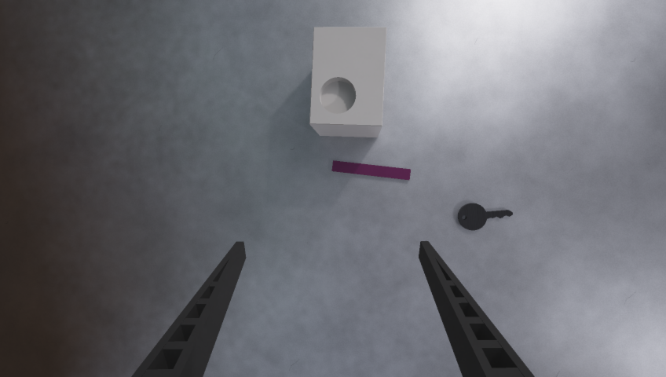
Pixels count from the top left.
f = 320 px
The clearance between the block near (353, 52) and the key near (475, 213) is 10.0 centimetres.
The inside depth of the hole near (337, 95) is 1.0 centimetres.
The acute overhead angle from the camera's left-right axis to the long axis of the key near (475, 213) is 24°.
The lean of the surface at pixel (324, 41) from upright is 90°.
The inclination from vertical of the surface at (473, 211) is 90°.
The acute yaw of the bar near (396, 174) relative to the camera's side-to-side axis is 7°.
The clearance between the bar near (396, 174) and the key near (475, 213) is 5.3 centimetres.
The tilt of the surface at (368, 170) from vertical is 90°.
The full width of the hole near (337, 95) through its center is 2.7 centimetres.
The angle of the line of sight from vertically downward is 5°.
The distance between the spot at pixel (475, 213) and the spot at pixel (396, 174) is 7.9 centimetres.
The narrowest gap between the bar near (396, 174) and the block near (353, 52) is 2.3 centimetres.
